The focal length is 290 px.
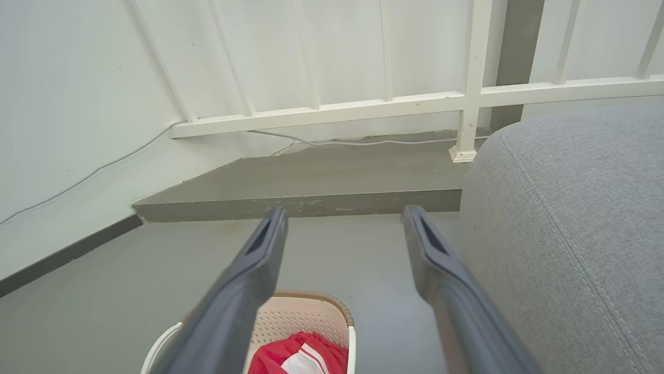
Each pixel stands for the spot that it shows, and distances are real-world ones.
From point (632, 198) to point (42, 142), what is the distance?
1.10m

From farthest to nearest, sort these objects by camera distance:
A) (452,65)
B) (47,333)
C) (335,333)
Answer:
1. (452,65)
2. (47,333)
3. (335,333)

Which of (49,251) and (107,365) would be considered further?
(49,251)

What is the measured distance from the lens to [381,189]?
74.9cm

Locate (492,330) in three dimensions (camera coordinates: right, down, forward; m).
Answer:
(0.035, 0.031, 0.062)

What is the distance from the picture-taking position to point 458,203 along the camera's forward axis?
0.72 meters

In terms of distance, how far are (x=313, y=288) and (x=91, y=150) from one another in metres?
0.71

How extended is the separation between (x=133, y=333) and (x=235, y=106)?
691mm

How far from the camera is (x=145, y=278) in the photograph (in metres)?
0.73

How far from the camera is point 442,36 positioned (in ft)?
2.79

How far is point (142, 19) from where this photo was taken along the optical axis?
0.71m

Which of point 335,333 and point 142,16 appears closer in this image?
point 335,333

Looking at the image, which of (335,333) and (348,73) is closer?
(335,333)

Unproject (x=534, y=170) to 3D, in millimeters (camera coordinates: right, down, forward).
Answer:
(232, -19, 327)

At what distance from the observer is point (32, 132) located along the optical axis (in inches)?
26.99

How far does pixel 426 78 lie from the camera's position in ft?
3.04

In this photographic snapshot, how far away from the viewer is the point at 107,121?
0.77m

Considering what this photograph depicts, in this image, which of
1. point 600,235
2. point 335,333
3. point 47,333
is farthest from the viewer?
point 47,333

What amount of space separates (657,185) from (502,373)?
12.54 inches

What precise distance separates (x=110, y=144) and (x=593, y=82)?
1.23 m

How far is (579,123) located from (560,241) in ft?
0.64

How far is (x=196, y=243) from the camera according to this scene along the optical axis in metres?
0.81

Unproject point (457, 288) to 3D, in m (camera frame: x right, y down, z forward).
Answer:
(0.032, 0.026, 0.073)
